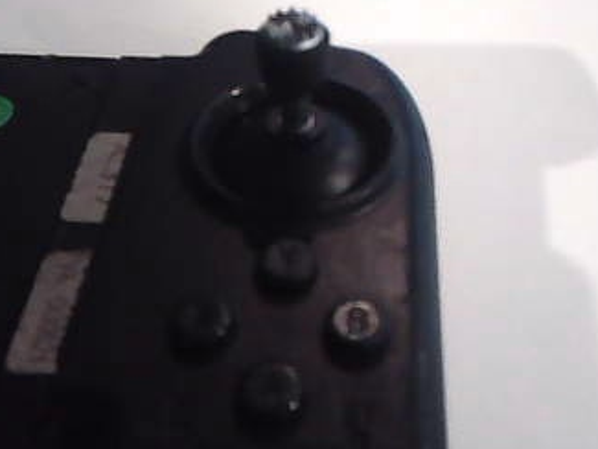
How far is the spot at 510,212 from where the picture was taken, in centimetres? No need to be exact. 16 cm
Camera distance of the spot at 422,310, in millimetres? 102 mm
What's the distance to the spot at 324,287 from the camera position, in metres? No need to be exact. 0.10 m
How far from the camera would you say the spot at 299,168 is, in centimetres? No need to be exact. 11 cm
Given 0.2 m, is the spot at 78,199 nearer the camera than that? Yep
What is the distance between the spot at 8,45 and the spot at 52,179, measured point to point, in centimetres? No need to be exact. 7 cm
